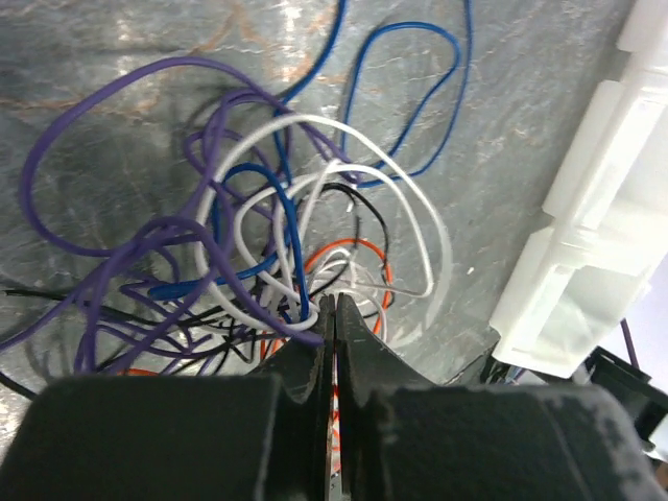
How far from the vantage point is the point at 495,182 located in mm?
254

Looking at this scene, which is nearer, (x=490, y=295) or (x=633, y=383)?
(x=490, y=295)

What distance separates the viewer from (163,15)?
9.5 centimetres

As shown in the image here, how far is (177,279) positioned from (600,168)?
0.275m

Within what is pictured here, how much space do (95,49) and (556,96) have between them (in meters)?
0.255

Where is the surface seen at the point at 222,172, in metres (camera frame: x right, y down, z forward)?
(-0.033, -0.022, 0.113)

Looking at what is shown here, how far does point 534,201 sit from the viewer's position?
1.042ft

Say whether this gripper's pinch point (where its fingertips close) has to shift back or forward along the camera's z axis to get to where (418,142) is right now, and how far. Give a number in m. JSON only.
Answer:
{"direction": "forward", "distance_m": 0.034}

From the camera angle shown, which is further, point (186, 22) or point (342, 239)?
point (342, 239)

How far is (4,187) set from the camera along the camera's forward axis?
0.299 ft

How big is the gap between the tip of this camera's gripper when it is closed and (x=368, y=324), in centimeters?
8.8

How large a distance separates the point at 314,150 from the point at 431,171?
0.078 m

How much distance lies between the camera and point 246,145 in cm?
11.9

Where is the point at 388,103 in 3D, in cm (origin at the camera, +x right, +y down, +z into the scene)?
(1.9, -5.7, 15.9)

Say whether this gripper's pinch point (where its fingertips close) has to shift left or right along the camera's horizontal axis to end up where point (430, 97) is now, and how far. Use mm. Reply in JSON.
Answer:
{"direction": "right", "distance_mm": 41}

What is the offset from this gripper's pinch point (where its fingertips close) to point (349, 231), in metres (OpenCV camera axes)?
(0.006, -0.028, 0.032)

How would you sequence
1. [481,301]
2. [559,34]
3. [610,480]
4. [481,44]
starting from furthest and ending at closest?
[481,301]
[559,34]
[481,44]
[610,480]

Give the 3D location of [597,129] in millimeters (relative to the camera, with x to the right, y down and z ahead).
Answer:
(177, -84, 278)

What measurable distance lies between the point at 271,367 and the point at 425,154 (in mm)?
139

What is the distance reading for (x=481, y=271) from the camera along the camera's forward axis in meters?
0.314

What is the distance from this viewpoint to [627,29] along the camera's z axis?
26.3 cm

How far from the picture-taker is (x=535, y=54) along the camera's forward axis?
213 millimetres

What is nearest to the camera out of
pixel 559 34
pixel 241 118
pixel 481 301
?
pixel 241 118

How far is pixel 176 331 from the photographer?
14.3 cm

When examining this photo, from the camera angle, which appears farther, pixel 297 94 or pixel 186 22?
pixel 297 94

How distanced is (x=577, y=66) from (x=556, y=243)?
121 millimetres
